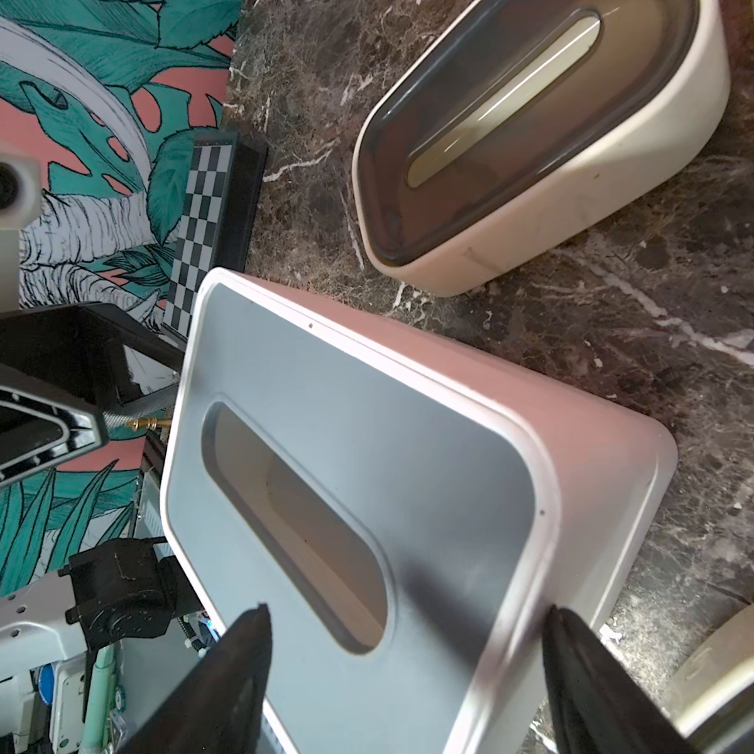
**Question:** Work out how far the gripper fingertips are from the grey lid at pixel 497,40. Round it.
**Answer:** 0.26 m.

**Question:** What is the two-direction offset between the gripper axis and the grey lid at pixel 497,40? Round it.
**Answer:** Right 0.05 m, then up 0.14 m.

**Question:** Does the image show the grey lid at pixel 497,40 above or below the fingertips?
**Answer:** Above.

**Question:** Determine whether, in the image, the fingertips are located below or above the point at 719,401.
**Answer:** Below.

